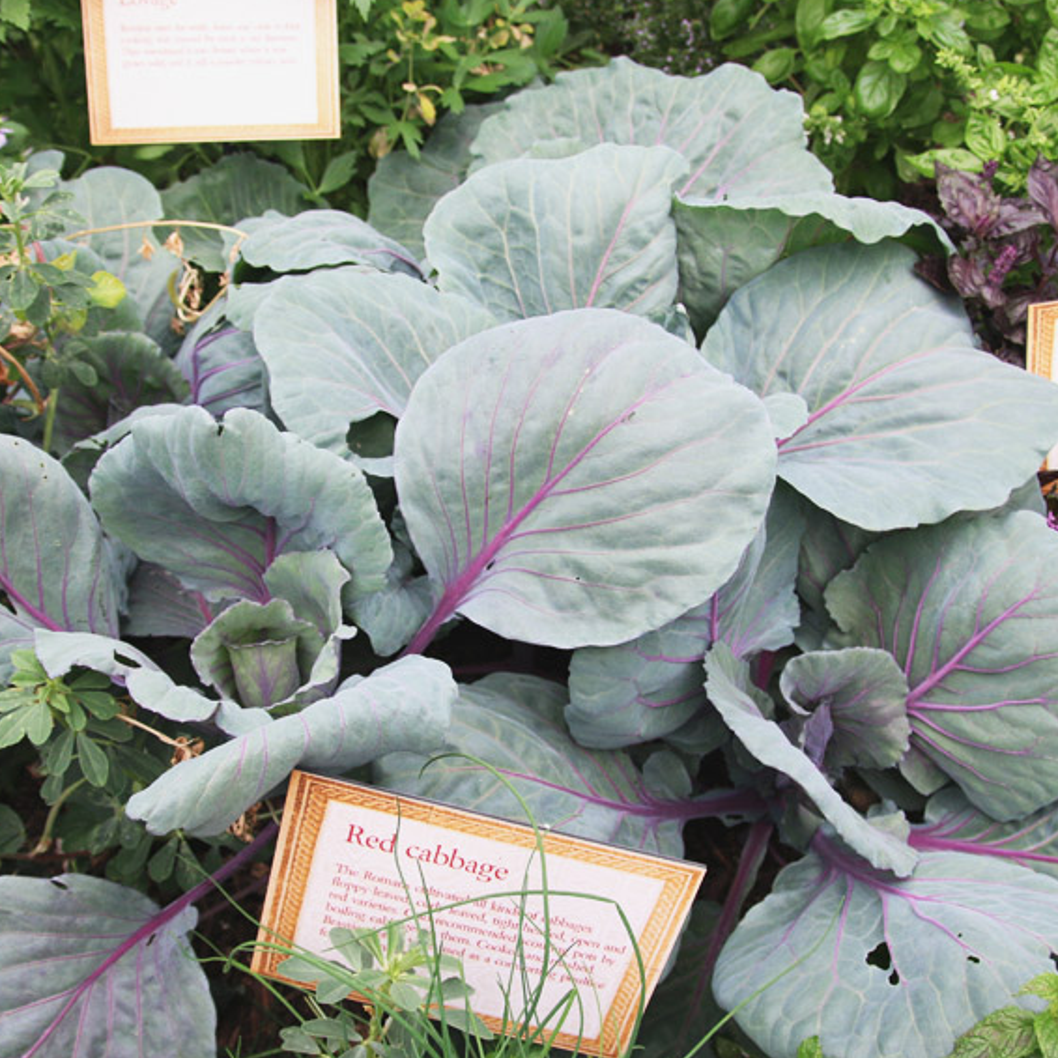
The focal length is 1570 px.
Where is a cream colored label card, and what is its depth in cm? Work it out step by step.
Position in the image: (483, 907)
Opposite edges: (281, 847), (666, 959)
Apparent size = √((666 − 281)² + (959 − 847)²) = 401 px
Actual size ≈ 17.9 cm
Distance = focal length × actual size ÷ apparent size = 1570 × 17.9 ÷ 401 = 70.1 cm
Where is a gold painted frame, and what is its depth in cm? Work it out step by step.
Position in the image: (490, 830)
Opposite edges: (277, 845), (673, 946)
Apparent size = √((673 − 277)² + (946 − 845)²) = 409 px
Actual size ≈ 18.2 cm
Distance = focal length × actual size ÷ apparent size = 1570 × 18.2 ÷ 409 = 69.9 cm
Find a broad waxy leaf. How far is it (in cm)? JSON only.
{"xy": [894, 956], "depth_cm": 71.9}
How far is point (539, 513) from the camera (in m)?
0.72
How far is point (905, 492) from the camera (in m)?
0.76
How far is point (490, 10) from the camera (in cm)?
95.7
